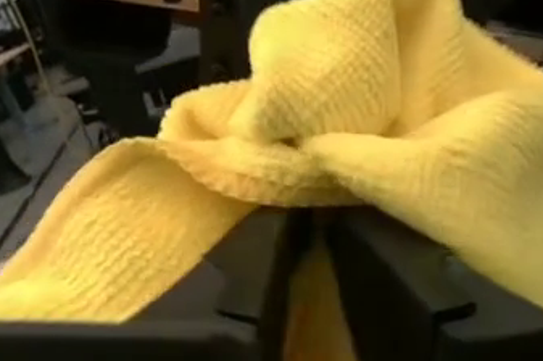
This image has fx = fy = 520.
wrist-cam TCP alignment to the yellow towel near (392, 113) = 1.4cm to the right / 2.5cm up
